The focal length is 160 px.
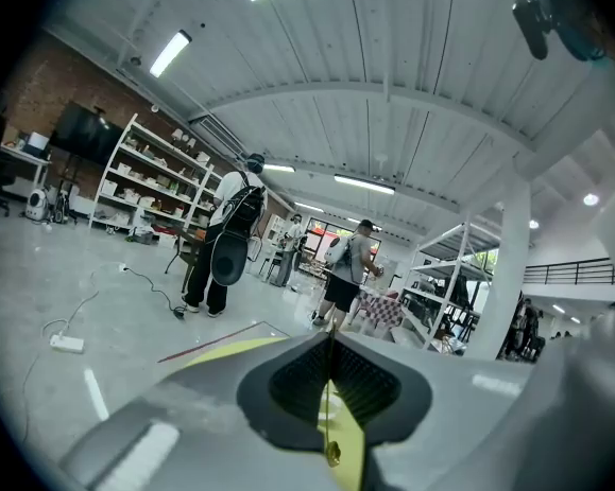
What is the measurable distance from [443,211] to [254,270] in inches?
169.30

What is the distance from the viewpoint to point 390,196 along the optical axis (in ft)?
10.309

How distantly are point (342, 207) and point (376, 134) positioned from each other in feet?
8.975

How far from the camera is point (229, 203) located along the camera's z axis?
133.1 cm

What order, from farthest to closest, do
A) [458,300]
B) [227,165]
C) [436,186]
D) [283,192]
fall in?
1. [283,192]
2. [227,165]
3. [436,186]
4. [458,300]

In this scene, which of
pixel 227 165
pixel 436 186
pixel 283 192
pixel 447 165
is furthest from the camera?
pixel 283 192

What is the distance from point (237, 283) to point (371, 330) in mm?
2440

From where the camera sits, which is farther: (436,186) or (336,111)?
(436,186)

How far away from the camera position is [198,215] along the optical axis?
137.09 inches

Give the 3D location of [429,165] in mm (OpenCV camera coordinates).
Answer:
(1741, -1184, 1810)

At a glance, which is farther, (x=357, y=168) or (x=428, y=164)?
(x=357, y=168)

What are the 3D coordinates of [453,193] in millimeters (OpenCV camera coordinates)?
(2407, -905, 2002)

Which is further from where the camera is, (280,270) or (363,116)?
(280,270)

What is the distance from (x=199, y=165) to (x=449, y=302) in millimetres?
4616

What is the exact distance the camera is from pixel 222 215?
1.342m

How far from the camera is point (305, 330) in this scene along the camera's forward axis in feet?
6.118

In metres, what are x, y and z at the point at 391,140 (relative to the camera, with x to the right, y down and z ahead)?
(1.099, -1.438, 1.770)

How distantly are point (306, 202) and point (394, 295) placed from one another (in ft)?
12.014

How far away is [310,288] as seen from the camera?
3.976 metres

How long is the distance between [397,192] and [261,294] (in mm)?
2955

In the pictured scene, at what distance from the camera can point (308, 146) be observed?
2762mm

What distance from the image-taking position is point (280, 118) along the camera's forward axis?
2.214 m

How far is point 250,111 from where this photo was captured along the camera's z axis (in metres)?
2.242
